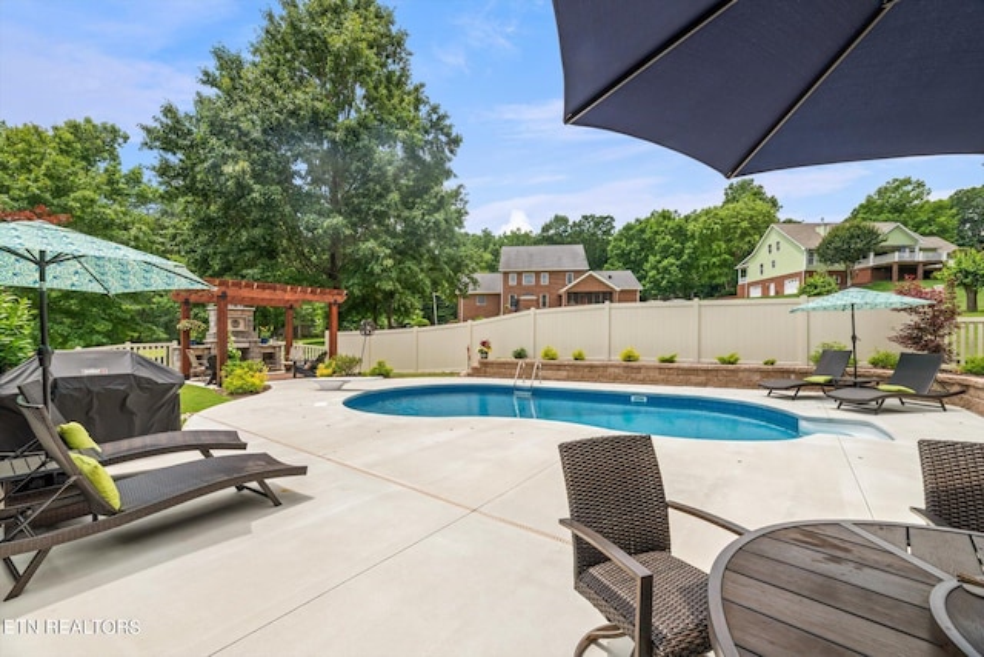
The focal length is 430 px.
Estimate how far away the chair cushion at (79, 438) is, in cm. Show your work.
Edge pixels: (58, 426), (101, 450)
Physical span ≈ 35.7 cm
Apparent span = √((101 - 58)² + (450 - 426)²) = 49 px
Distance = focal length × physical span / apparent span = 430 × 35.7 / 49 = 313.3 cm
